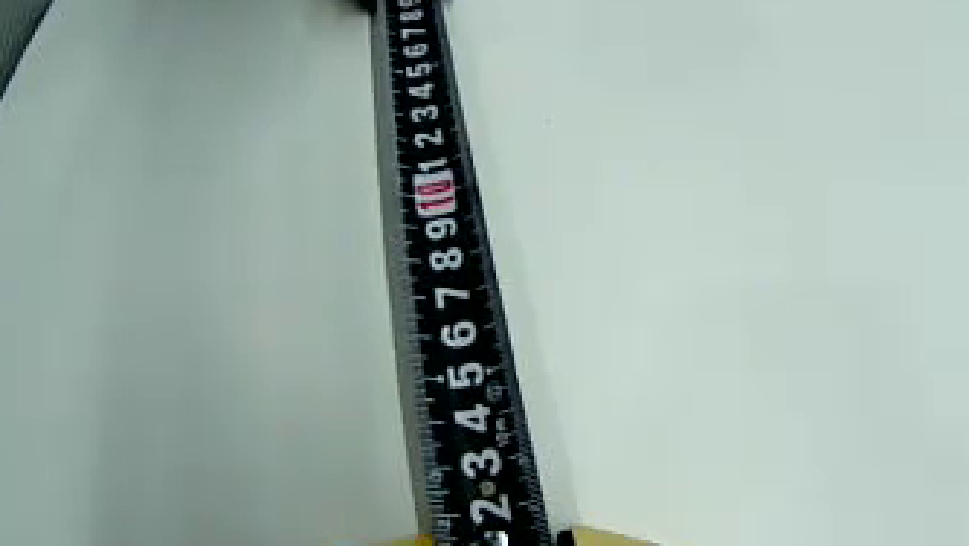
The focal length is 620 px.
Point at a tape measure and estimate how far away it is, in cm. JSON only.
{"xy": [471, 442], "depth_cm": 12.8}
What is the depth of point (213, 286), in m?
0.160
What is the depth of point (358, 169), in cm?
17.8
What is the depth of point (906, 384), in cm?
13.3
